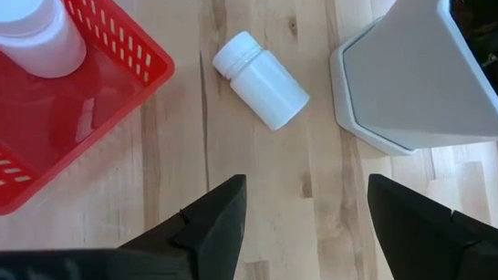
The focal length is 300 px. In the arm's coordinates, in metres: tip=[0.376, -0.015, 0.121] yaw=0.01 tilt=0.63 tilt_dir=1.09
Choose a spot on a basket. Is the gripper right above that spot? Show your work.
Basket: at (51, 127)
Spot straight below the gripper: (245, 193)
Gap right in the image ≈ -0.131 m
Gap up in the image ≈ 0.041 m
Image right, in the arm's axes = (cos(yaw), sin(yaw)) = (cos(0.01), sin(0.01)) = (1.000, 0.010)
Image up, in the arm's axes = (-sin(yaw), cos(yaw)) = (-0.010, 1.000)
Move = gap right * image right + gap up * image up = -0.131 * (1.000, 0.010) + 0.041 * (-0.010, 1.000) = (-0.131, 0.040) m
New position = tip + move = (0.376, -0.015) + (-0.131, 0.040) = (0.245, 0.025) m
Length of the move = sqrt((-0.131)^2 + 0.040^2) = 0.137 m
Lined up (within 0.02 m)? 0.137 >= 0.02, so no
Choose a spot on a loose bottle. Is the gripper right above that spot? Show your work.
Loose bottle: at (260, 80)
Spot straight below the gripper: (245, 193)
Gap right in the image ≈ 0.002 m
Gap up in the image ≈ 0.078 m
Image right, in the arm's axes = (cos(yaw), sin(yaw)) = (cos(0.01), sin(0.01)) = (1.000, 0.010)
Image up, in the arm's axes = (-sin(yaw), cos(yaw)) = (-0.010, 1.000)
Move = gap right * image right + gap up * image up = 0.002 * (1.000, 0.010) + 0.078 * (-0.010, 1.000) = (0.001, 0.078) m
New position = tip + move = (0.376, -0.015) + (0.001, 0.078) = (0.377, 0.063) m
Length of the move = sqrt(0.001^2 + 0.078^2) = 0.078 m
Lined up (within 0.02 m)? 0.078 >= 0.02, so no
